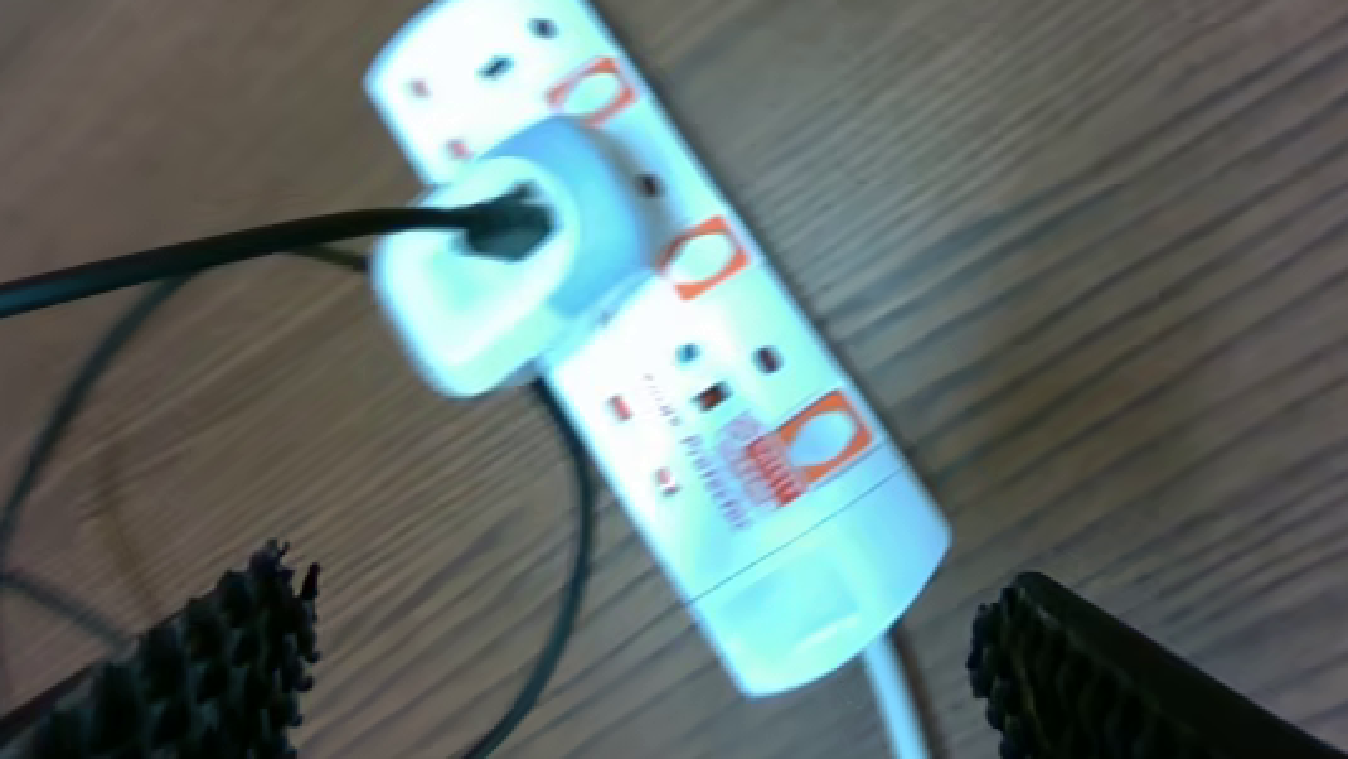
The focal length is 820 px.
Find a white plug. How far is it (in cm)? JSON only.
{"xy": [487, 313], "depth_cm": 19.7}
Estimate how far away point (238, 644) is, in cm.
7.4
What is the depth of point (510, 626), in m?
0.26
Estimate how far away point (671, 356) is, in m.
0.21
